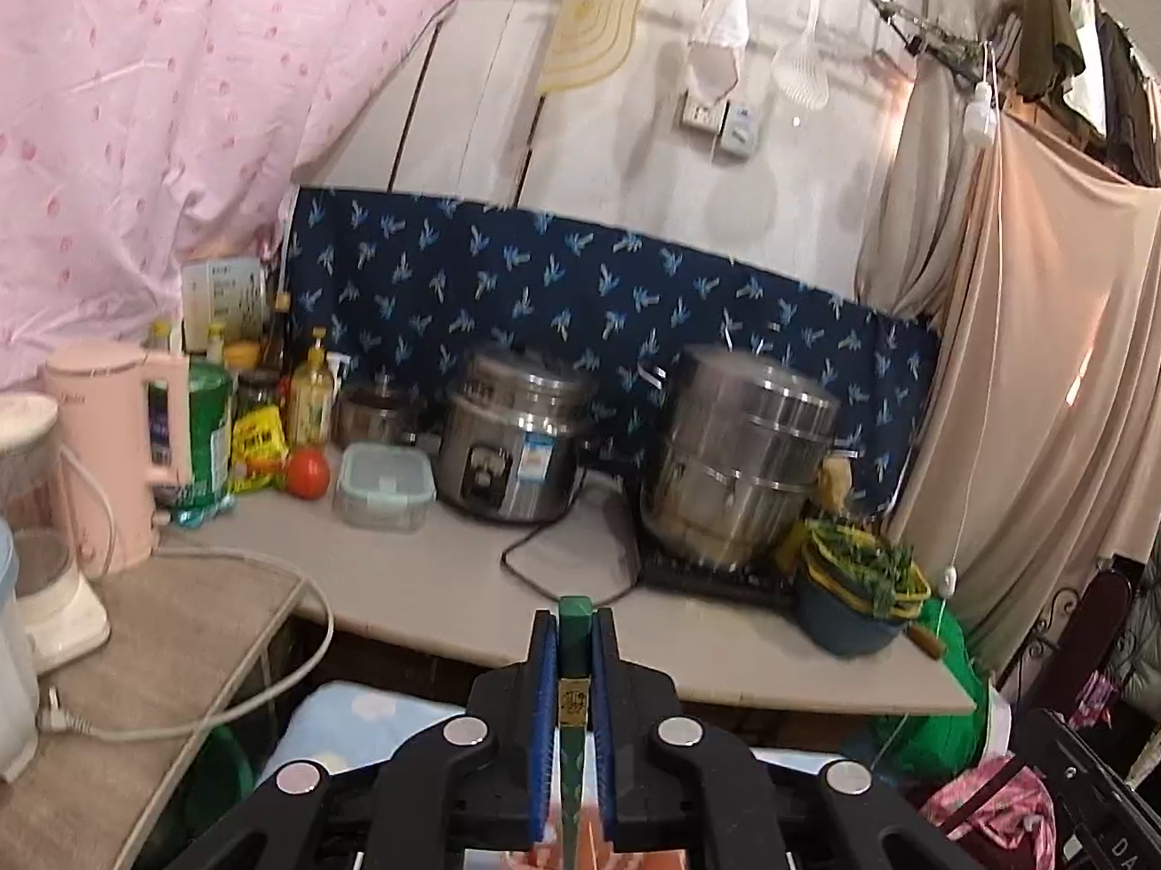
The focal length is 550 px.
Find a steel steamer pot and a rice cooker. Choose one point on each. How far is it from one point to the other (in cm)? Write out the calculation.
Steel steamer pot: at (741, 475), depth ~ 76.7 cm
Rice cooker: at (515, 440), depth ~ 83.2 cm
Difference across the image ~ 33.7 cm
Depth difference = 83.2 - 76.7 = 6.5 cm
Total distance = sqrt(difference across the image**2 + depth difference**2) = sqrt(33.7**2 + 6.5**2) = 34.3 cm
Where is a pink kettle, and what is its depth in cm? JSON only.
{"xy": [115, 449], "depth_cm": 43.4}
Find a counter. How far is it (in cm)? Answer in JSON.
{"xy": [439, 582], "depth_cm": 71.4}
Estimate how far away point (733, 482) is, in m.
0.767
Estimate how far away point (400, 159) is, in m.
1.009
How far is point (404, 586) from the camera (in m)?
0.681
